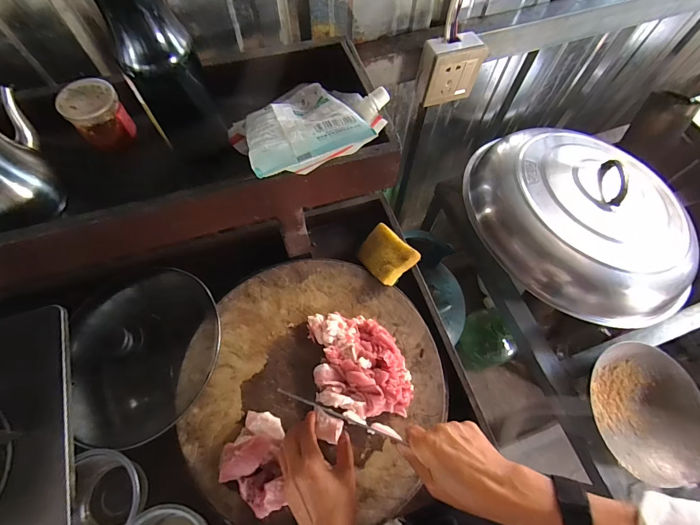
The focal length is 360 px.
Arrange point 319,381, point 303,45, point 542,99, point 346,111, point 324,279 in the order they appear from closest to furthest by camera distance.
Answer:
point 346,111 < point 303,45 < point 319,381 < point 324,279 < point 542,99

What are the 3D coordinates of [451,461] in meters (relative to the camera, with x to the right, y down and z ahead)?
(0.096, 0.188, 0.341)

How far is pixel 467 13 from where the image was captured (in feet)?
1.818

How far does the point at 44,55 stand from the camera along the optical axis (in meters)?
0.405

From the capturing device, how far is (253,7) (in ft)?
1.450

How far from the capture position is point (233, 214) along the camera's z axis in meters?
0.406

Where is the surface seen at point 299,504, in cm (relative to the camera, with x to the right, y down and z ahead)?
(-5.4, 25.4, 37.8)

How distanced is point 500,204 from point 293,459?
57.3 centimetres

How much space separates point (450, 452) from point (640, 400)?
54.6cm

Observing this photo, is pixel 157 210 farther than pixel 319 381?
No

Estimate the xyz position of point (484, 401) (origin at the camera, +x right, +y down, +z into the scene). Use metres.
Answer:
(0.456, 0.471, 1.214)

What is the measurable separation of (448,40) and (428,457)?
0.559 meters

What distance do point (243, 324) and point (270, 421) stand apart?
0.143m

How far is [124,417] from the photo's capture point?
53.7 centimetres

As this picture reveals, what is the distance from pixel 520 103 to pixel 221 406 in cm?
85.1

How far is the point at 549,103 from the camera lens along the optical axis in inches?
33.37

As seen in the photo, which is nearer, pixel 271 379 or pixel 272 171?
pixel 272 171

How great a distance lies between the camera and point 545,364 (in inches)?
26.37

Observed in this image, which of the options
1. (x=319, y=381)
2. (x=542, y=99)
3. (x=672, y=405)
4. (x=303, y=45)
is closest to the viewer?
(x=303, y=45)

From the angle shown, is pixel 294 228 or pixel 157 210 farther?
pixel 294 228

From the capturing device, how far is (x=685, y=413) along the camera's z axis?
2.068 ft

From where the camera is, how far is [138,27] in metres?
0.292

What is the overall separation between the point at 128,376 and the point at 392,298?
17.21 inches
